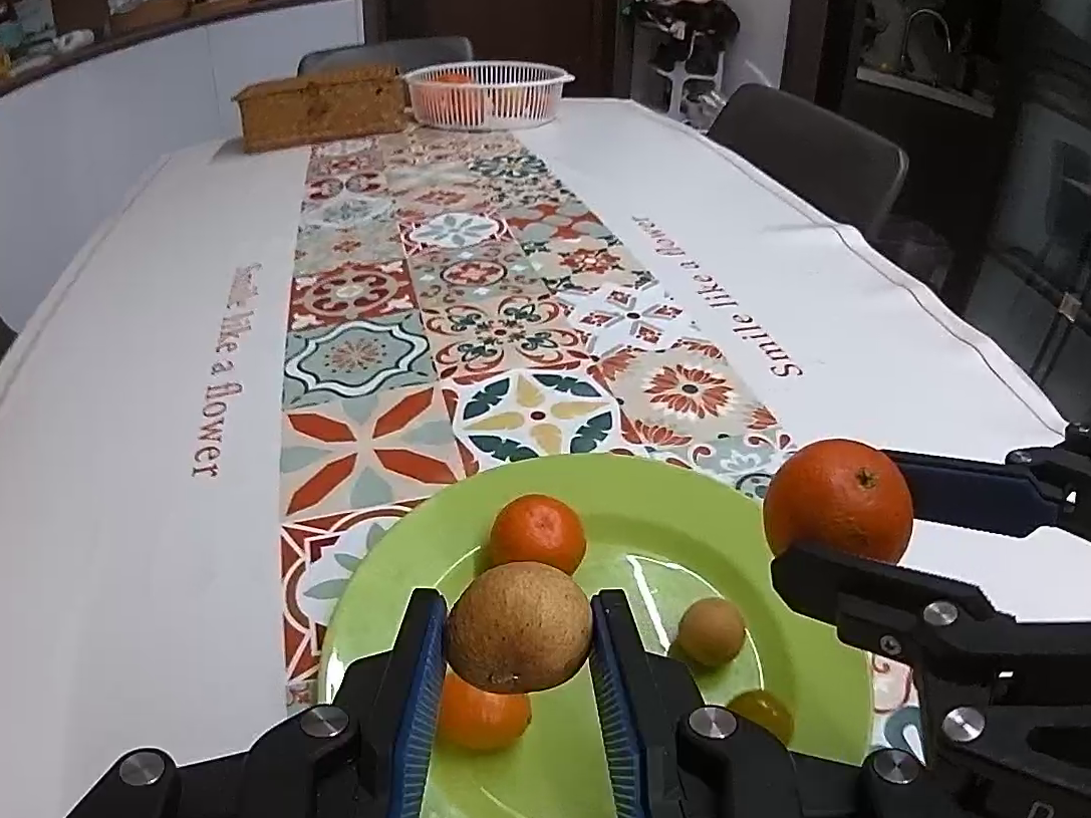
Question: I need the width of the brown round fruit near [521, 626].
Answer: Just about 2.7 centimetres.

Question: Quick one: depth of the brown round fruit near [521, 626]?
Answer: Close to 10.9 centimetres.

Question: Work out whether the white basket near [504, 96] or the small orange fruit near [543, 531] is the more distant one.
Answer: The white basket lies farther out.

